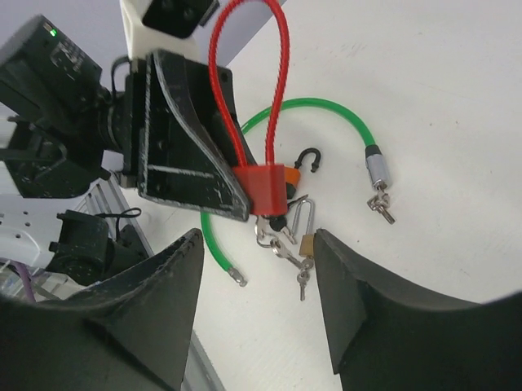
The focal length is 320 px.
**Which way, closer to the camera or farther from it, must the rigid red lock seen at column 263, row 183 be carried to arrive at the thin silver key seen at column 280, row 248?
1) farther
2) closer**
1) farther

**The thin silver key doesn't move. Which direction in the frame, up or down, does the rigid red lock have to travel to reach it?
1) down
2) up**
1) down

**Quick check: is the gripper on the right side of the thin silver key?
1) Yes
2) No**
2) No

